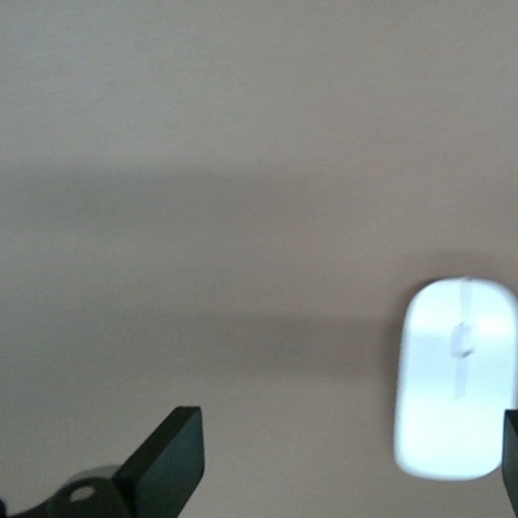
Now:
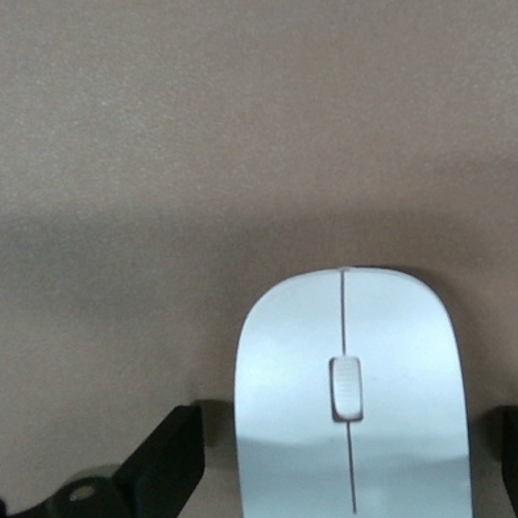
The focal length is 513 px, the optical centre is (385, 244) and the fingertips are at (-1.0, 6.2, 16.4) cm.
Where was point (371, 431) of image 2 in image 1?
[475, 360]
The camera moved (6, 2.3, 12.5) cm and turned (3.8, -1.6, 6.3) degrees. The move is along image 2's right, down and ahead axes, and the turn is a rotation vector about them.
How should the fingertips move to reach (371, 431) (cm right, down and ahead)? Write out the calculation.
Match in image 1: (475, 360)
Lens distortion: small
With the camera's turn undone = (475, 360) rotated by (-3.8, 1.6, -6.3) degrees = (506, 385)
Parallax in x = 506 - 371 = 135 px
Pixels from centre = 506 - 385 = 121 px
Depth = (focal length * move right - pixels from centre * move ahead) / parallax = (513 * 6 - 121 * 12.5) / 135 = (3078 - 1512.5) / 135 = 1565.5 / 135 = 11.6 cm
Right of the camera = (x - centre x) * depth / focal length = (371 - 385) * 11.6 / 513 = -0.3 cm
Down from the camera = (y - centre y) * depth / focal length = (431 - 244) * 11.6 / 513 = 4.2 cm
Offset = (right, down, depth) - fingertips = (-0.3, 4.2, 11.6) - (-1.0, 6.2, 16.4) = (0.7, -2.0, -4.8) cm
Would closing now pinch that exact spot? no
